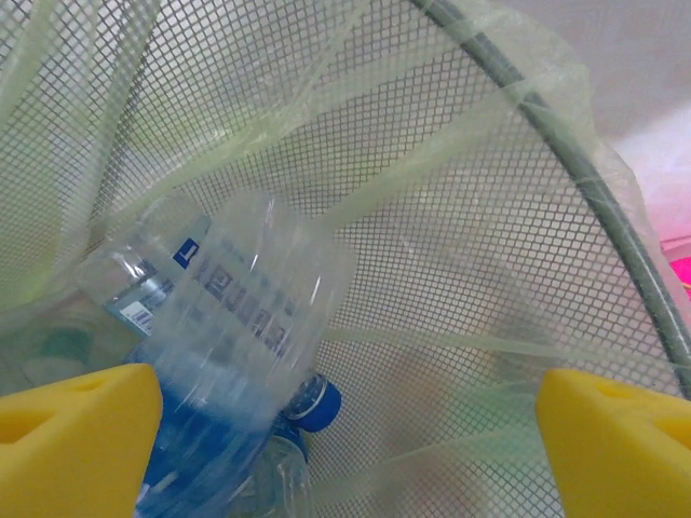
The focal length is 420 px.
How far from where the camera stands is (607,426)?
7.0cm

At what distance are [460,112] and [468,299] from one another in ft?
0.260

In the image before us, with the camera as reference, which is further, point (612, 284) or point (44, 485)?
point (612, 284)

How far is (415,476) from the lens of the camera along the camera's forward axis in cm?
20.6

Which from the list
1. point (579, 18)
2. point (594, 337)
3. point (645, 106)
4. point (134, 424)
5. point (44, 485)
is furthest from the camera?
point (645, 106)

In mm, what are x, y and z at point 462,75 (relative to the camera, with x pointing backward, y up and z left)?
(-155, 67, -44)

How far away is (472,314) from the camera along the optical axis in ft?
0.614

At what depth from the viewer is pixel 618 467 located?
68 millimetres

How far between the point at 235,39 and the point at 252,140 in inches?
1.90

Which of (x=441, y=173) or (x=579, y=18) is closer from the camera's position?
(x=441, y=173)

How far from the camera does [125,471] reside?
0.083 m

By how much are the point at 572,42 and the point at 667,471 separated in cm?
35.1

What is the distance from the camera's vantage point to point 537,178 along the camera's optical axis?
16.1 centimetres

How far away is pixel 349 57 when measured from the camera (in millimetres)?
159

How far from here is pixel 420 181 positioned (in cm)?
18.5

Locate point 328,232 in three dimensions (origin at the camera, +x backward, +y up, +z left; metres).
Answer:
(-0.224, 0.013, 0.008)

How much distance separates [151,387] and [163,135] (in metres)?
0.127

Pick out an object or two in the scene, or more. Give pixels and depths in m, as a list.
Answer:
- bin (454, 248): 0.189 m
